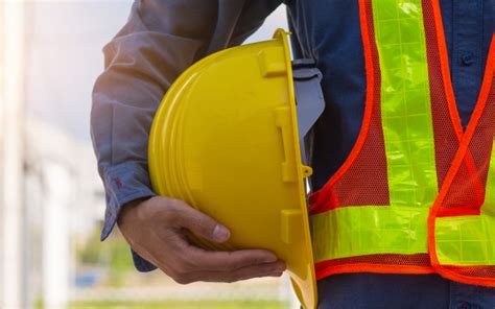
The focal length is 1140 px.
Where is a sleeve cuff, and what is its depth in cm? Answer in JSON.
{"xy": [123, 190], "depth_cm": 116.1}
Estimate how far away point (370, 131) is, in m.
1.095
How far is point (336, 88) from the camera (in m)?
1.135
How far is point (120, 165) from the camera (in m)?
1.193
